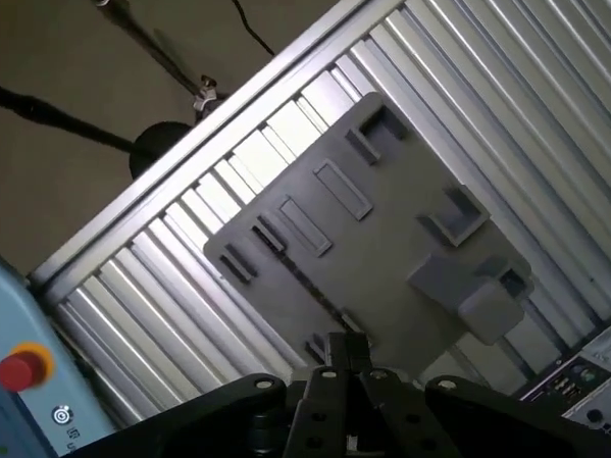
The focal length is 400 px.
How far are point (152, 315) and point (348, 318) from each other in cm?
17.6

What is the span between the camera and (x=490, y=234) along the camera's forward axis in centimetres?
35.1

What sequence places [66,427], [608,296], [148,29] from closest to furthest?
1. [66,427]
2. [608,296]
3. [148,29]

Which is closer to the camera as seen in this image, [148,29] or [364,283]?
[364,283]

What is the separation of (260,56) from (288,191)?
912mm

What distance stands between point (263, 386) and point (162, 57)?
1.971ft

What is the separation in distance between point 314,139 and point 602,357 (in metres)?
0.315

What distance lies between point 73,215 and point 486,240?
45.80 inches

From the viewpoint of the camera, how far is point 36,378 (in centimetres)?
31.3

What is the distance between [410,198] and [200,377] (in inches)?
9.77

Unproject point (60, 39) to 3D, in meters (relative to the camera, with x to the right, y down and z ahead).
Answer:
(-0.690, -0.534, 1.147)

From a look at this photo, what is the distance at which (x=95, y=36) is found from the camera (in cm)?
114.4

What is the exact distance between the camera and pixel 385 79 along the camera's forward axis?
35.1cm

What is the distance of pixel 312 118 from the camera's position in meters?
0.355

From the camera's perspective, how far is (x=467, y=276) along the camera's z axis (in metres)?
0.248

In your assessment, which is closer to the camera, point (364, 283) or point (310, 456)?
point (310, 456)

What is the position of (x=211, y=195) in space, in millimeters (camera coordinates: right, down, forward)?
(-82, -29, 357)

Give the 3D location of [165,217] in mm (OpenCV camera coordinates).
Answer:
(-124, -10, 360)

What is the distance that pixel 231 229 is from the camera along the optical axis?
0.350 metres

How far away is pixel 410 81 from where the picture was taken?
1.152ft

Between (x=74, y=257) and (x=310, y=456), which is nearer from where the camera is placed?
(x=310, y=456)

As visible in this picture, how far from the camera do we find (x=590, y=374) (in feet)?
1.060

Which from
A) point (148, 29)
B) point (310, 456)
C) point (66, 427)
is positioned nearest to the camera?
point (310, 456)
